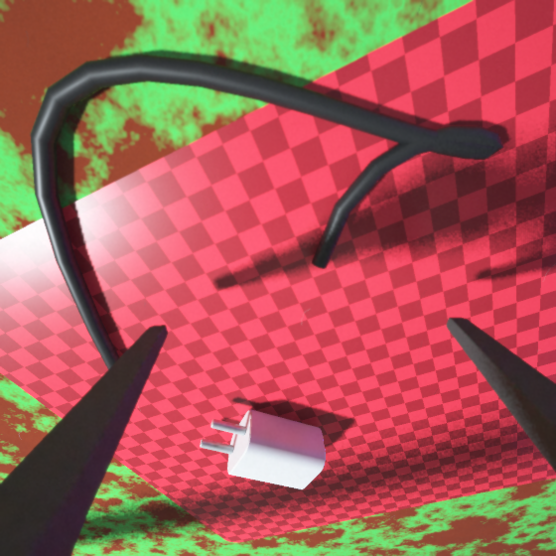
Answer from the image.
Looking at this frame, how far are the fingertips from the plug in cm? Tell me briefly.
About 8.1 centimeters from the plug.
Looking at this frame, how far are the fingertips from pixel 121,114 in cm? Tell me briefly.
About 9.1 centimeters from pixel 121,114.
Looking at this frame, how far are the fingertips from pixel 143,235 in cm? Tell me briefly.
About 7.0 centimeters from pixel 143,235.
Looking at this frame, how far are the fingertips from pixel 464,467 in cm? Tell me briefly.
About 18.9 centimeters from pixel 464,467.
